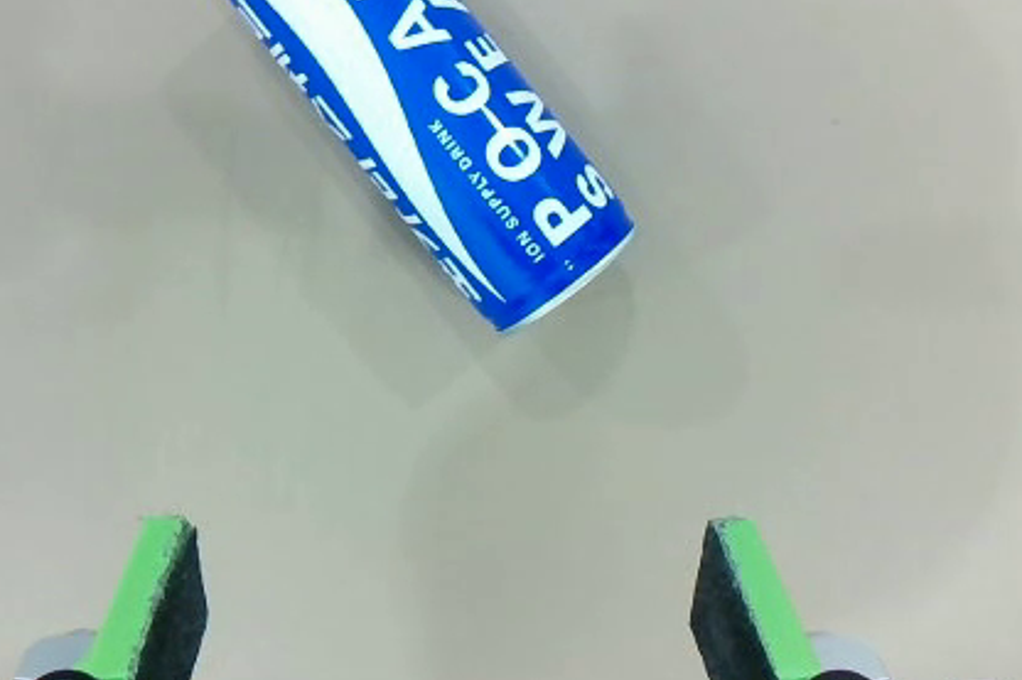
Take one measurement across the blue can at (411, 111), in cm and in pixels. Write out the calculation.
Real size ≈ 4.8 cm
Edges: (357, 156), (494, 45)
Size in the image = √((494 − 357)² + (156 − 45)²) = 176 px
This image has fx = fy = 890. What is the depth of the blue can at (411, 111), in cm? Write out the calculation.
Depth = focal length × real size ÷ size in the image = 890 × 4.8 ÷ 176 = 24.3 cm
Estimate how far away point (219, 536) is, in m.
0.284
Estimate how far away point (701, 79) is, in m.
0.279
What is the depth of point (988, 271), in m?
0.288
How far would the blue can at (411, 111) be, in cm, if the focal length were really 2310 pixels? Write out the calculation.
Depth = focal length × real size ÷ size in the image = 2310 × 4.8 ÷ 176 = 63.0 cm
